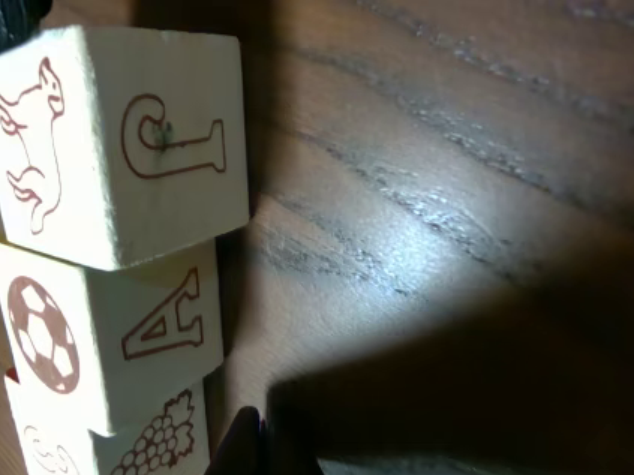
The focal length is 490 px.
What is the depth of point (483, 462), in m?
0.07
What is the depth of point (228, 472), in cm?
6.7
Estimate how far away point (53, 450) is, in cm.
9.3
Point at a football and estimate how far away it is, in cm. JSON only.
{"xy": [39, 322], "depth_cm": 8.0}
